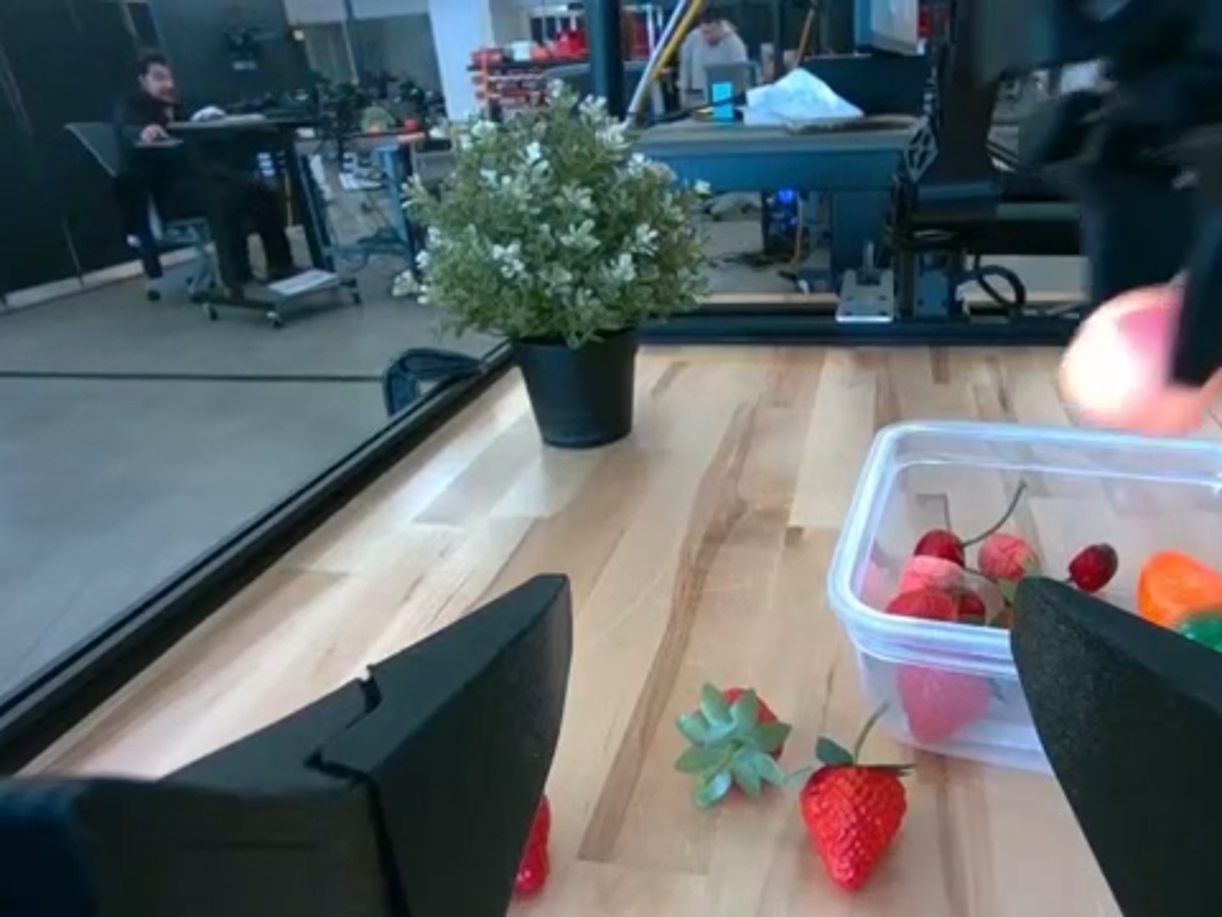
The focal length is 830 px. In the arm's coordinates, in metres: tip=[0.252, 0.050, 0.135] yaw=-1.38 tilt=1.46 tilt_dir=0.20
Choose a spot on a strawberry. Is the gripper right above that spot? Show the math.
Strawberry: at (851, 801)
Going straight down, the gripper lands: below the picture
Offset right in the picture ≈ 0.021 m
Offset up in the picture ≈ 0.094 m
Picture right, in the arm's axes = (cos(yaw), sin(yaw)) = (cos(-1.38), sin(-1.38)) = (0.190, -0.982)
Picture up, in the arm's axes = (-sin(yaw), cos(yaw)) = (0.982, 0.190)
Move = offset right × picture right + offset up × picture up = 0.021 × (0.190, -0.982) + 0.094 × (0.982, 0.190) = (0.096, -0.003) m
Target = tip + move = (0.252, 0.050) + (0.096, -0.003) = (0.348, 0.047) m
Length of the move = √(0.096² + (-0.003)²) = 0.096 m
Lined up (within 0.02 m)? 0.096 ≥ 0.02, so no
